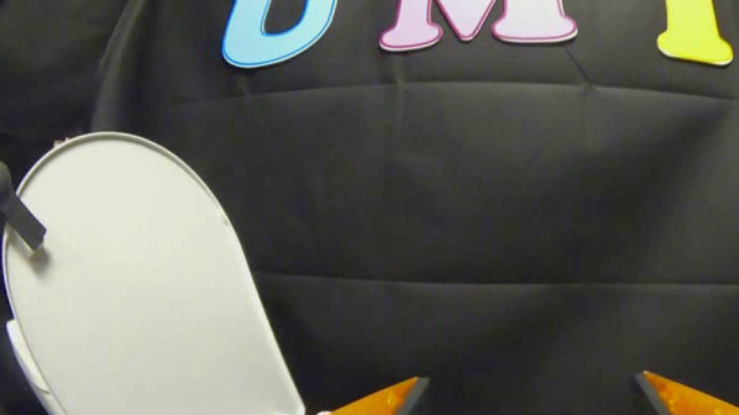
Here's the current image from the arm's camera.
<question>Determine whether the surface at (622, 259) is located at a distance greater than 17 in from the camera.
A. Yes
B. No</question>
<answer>A</answer>
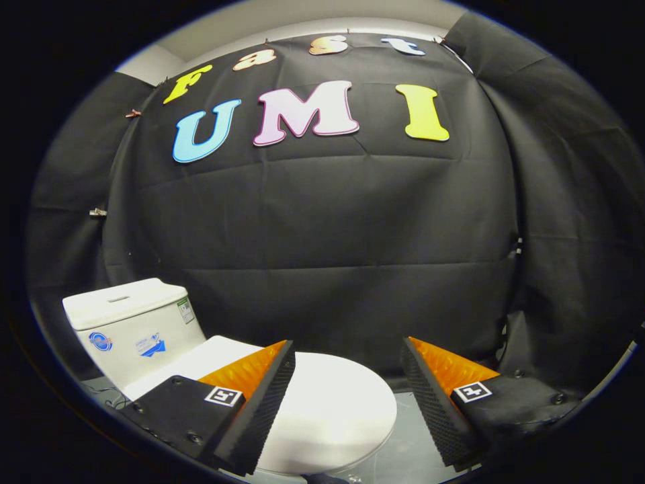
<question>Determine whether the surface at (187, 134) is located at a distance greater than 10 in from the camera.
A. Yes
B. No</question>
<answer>A</answer>
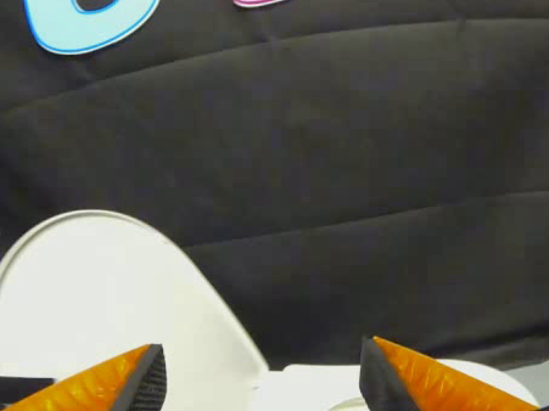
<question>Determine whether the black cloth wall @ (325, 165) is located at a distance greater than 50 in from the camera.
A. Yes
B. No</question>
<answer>B</answer>
